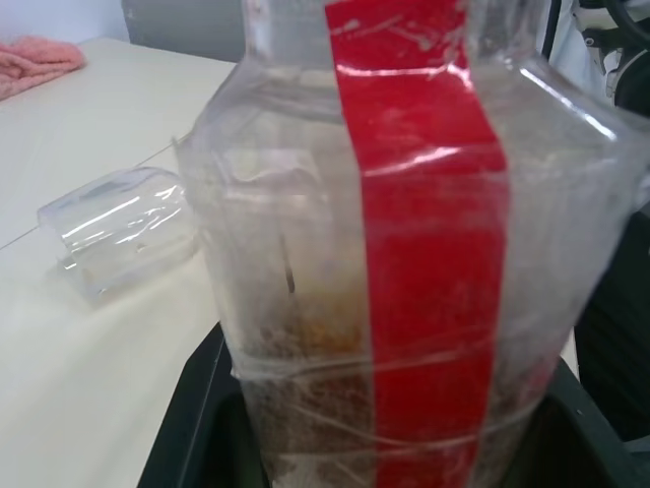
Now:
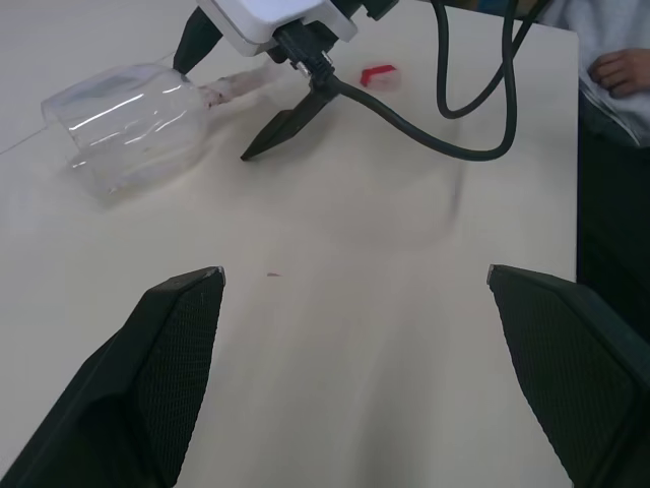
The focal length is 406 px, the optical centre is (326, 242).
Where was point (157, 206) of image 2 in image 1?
[148, 307]
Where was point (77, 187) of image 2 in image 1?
[66, 287]
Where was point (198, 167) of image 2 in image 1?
[191, 263]
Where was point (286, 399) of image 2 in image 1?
out of view
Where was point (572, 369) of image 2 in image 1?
on the gripper
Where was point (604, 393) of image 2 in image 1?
on the gripper
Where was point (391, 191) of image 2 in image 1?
hidden
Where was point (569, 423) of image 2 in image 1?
on the gripper
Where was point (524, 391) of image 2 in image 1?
on the gripper
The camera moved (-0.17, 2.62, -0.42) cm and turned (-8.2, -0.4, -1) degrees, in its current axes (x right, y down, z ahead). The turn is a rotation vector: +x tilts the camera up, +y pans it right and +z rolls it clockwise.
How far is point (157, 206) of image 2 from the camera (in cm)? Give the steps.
In image 1: (148, 307)
Lens distortion: small
With the camera's turn undone = (148, 307) rotated by (8.2, 0.4, 1) degrees = (153, 245)
Shift in y = 245 - 206 = 39 px
Pixels from centre = 245 - 242 = 3 px
Depth = (focal length · move down - pixels from centre · move ahead) / shift = (406 · 2.62 - 3 · (-0.42)) / 39 = (1063.72 - (-1.26)) / 39 = 1064.98 / 39 = 27.3 cm
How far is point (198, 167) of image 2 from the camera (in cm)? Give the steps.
In image 1: (191, 263)
Lens distortion: small
With the camera's turn undone = (191, 263) rotated by (8.2, 0.4, 1) degrees = (194, 202)
Shift in y = 202 - 167 = 35 px
Pixels from centre = 202 - 242 = -40 px
Depth = (focal length · move down - pixels from centre · move ahead) / shift = (406 · 2.62 - (-40) · (-0.42)) / 35 = (1063.72 - 16.8) / 35 = 1046.92 / 35 = 29.9 cm
